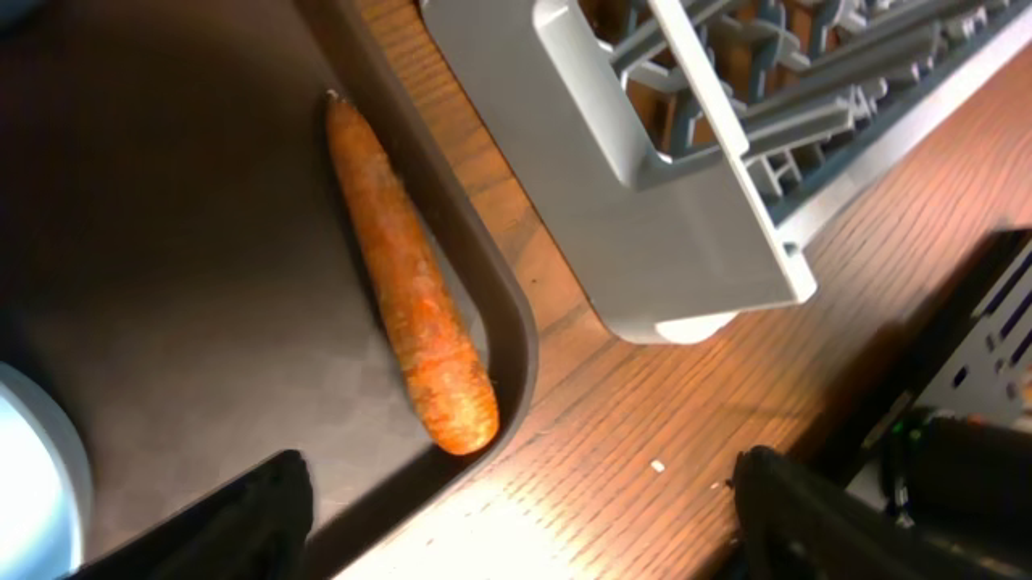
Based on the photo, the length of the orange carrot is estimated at 12.7 centimeters.
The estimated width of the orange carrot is 2.1 centimeters.
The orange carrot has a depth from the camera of 17.2 centimeters.
